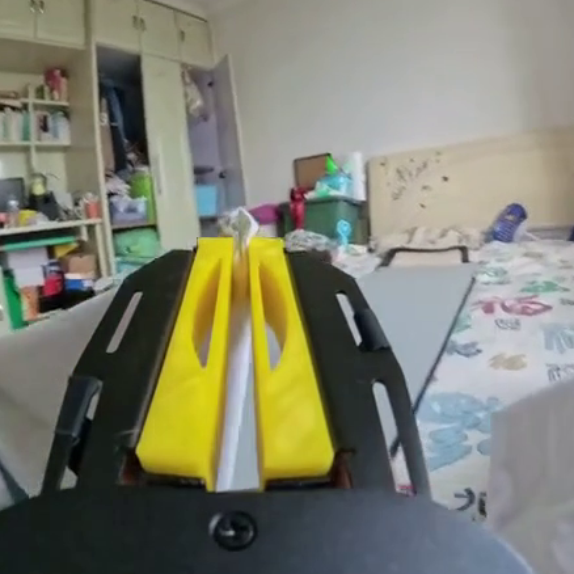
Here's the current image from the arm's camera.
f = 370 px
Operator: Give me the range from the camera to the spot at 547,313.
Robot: about 45.8 in
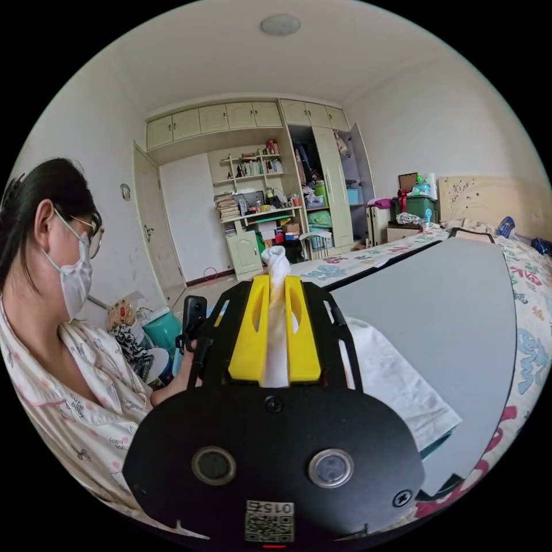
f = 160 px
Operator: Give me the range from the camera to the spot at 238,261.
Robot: about 158.7 in
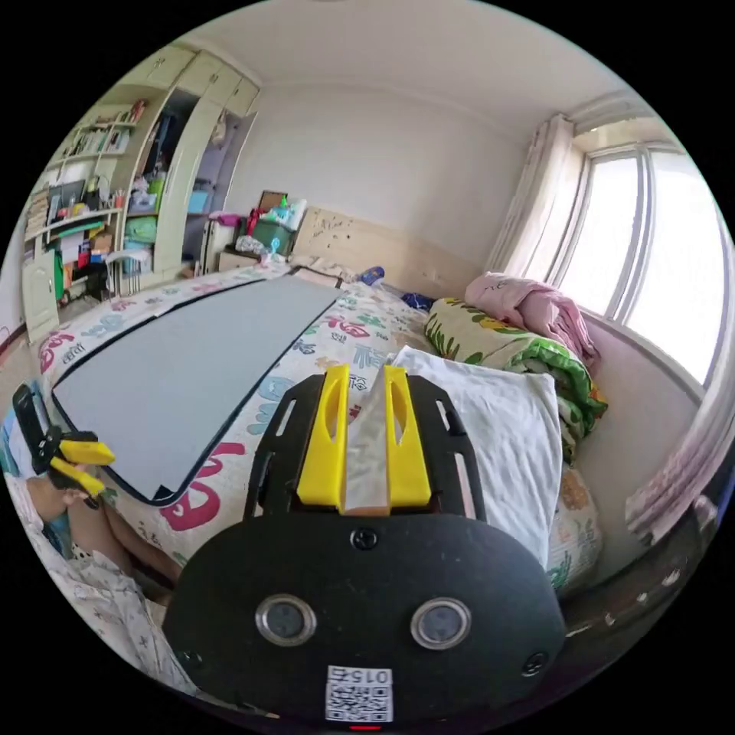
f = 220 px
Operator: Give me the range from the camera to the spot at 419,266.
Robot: about 124.6 in
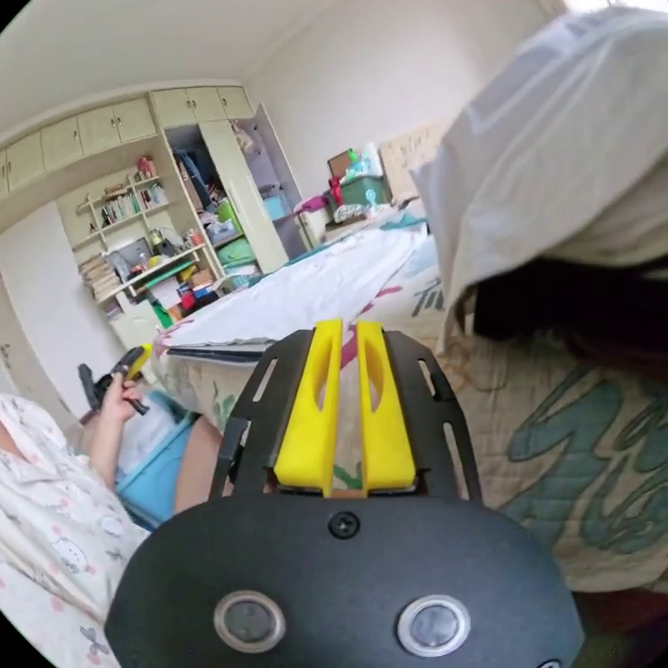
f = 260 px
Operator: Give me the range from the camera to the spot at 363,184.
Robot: about 126.2 in
